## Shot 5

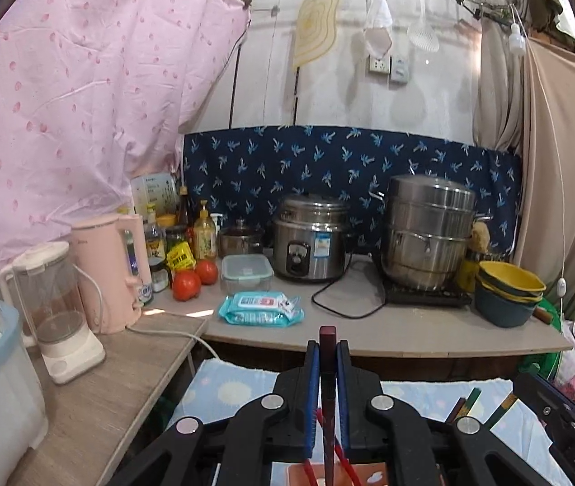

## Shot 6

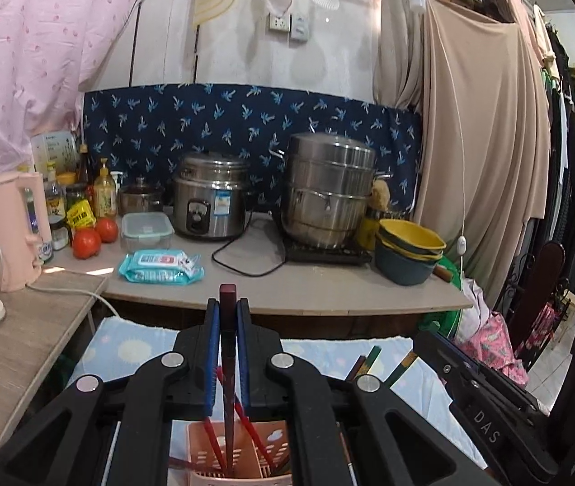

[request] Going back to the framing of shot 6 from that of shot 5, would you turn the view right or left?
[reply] right
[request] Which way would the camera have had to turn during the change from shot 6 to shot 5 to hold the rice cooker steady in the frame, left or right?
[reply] right
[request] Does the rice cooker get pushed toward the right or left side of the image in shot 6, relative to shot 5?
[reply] left
